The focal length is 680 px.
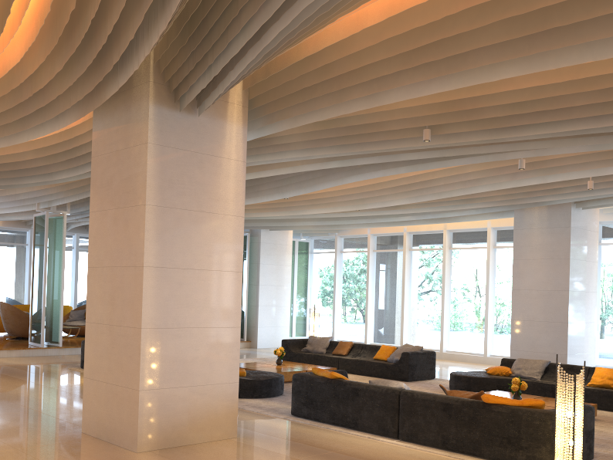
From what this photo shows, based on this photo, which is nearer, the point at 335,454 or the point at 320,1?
the point at 320,1

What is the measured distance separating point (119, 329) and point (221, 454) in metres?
1.69

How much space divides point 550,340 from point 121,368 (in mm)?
9209

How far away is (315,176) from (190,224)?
488cm

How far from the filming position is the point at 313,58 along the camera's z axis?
22.4 ft

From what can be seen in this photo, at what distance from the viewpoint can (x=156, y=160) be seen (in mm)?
7109

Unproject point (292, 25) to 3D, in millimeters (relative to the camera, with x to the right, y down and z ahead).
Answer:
(-102, -1499, 5177)

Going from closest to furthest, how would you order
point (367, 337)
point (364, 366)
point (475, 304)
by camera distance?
point (364, 366) → point (475, 304) → point (367, 337)

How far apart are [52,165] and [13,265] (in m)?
12.5

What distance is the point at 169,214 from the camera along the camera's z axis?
23.5ft

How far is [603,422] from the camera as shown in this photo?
358 inches

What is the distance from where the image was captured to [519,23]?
17.5 ft

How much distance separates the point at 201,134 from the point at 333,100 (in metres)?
1.49

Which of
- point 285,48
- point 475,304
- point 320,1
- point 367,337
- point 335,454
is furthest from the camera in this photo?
point 367,337

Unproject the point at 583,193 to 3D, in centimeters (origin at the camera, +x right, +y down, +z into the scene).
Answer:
(484, -64, 1193)

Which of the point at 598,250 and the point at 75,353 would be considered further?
the point at 75,353

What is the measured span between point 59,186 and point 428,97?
32.1 feet

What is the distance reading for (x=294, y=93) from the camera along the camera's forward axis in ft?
24.5

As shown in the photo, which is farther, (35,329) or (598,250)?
(35,329)

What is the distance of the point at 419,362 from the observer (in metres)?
13.2

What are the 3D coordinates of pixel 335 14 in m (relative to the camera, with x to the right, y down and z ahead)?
(0.23, -1.68, 5.52)

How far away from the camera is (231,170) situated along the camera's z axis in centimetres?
774

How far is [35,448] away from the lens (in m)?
6.84
